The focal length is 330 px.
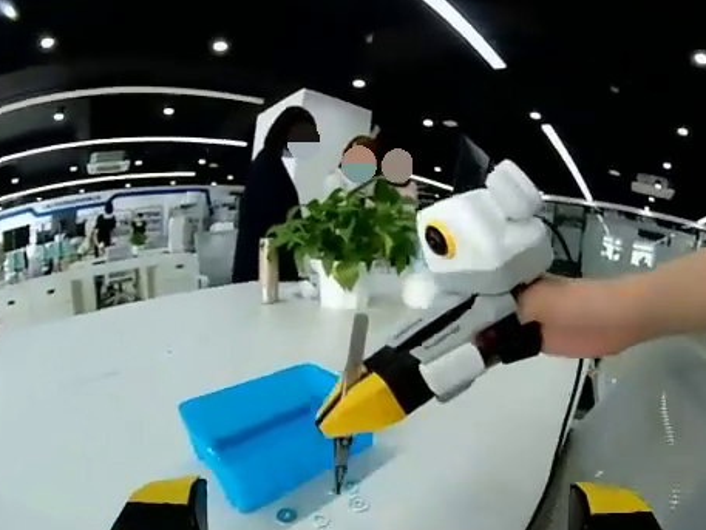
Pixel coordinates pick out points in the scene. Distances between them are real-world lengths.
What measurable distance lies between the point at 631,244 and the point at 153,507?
554.3 cm

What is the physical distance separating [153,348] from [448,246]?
59.0 centimetres

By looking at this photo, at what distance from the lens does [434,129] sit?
3.77m

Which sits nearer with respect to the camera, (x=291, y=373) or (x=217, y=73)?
(x=291, y=373)

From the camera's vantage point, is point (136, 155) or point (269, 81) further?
point (136, 155)

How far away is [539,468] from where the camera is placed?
0.752 feet

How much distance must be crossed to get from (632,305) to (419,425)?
258 millimetres

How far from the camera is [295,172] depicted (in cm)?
305.8

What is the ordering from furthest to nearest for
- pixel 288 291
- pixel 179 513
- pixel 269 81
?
pixel 269 81, pixel 288 291, pixel 179 513

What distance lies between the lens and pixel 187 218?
3.12 meters

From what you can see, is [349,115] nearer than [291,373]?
No

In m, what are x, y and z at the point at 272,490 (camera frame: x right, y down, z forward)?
(-0.070, 0.172, 0.206)

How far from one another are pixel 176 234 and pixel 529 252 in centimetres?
355.8

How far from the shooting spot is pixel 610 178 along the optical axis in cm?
369.0

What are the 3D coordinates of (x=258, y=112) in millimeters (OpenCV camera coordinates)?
(-1192, -1934, 3631)

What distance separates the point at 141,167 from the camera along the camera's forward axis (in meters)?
4.45

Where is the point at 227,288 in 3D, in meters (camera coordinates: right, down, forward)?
(-0.457, 0.070, 1.128)

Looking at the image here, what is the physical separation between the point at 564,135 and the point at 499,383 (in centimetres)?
391.9

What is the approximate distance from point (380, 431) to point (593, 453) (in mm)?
232

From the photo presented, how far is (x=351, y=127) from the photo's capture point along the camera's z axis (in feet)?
10.96

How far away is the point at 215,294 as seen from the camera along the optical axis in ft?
3.33

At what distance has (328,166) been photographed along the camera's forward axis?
10.650ft

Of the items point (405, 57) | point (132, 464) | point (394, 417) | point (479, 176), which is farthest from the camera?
point (405, 57)
